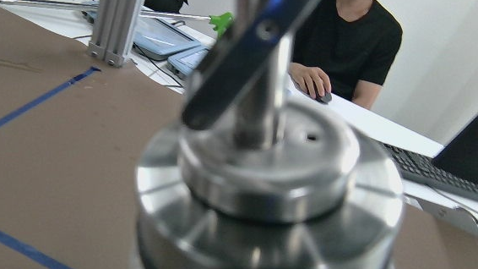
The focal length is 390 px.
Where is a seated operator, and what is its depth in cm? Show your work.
Position in the image: (356, 45)
Edges: (316, 7), (399, 23)
Apparent span = sqrt((399 - 316)^2 + (23 - 7)^2) = 85 px
Physical span: about 30.4 cm
Depth = focal length * physical span / apparent span = 390 * 30.4 / 85 = 139.5 cm
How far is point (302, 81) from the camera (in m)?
1.226
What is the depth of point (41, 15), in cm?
96.9
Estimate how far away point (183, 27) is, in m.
1.244
